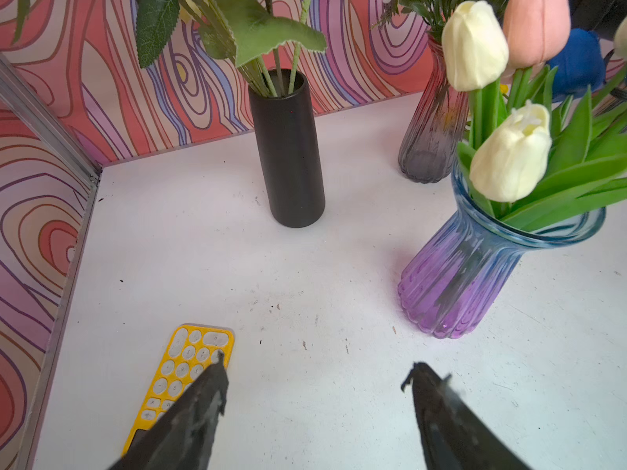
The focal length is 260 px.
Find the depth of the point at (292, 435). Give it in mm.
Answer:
299 mm
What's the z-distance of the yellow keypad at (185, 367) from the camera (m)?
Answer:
0.339 m
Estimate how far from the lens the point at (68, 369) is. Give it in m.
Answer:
0.353 m
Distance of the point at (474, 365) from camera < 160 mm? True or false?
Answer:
false
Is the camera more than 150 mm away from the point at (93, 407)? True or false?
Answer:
true
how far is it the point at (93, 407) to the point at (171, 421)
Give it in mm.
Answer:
379 mm
